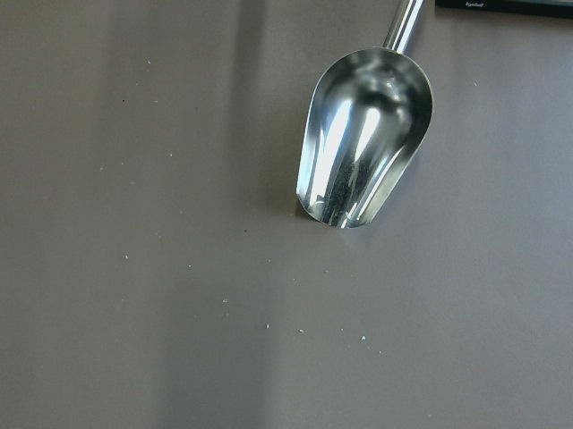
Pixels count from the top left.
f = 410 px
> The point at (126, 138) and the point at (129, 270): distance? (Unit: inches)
4.7 in
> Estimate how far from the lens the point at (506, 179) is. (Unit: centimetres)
35.5 cm
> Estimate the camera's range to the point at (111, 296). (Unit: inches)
14.1 in
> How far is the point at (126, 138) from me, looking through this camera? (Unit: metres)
0.376 m
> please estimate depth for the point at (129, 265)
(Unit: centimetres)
36.1 cm
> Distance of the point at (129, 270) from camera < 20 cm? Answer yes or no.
no
